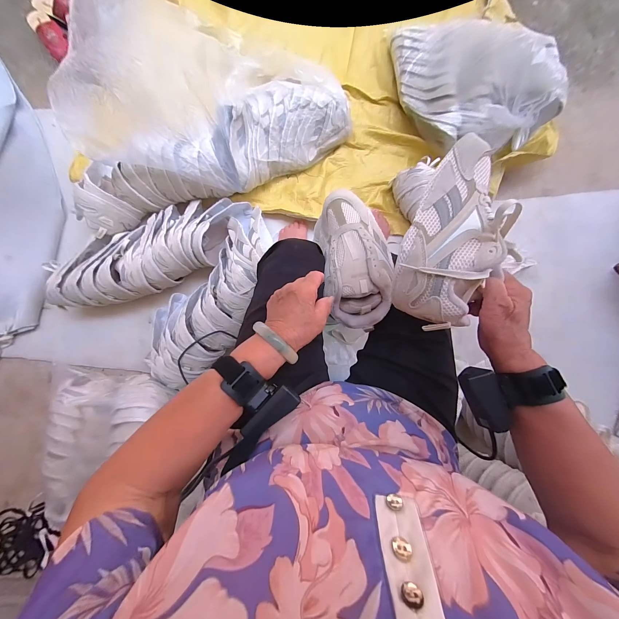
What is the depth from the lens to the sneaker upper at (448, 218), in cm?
29.7
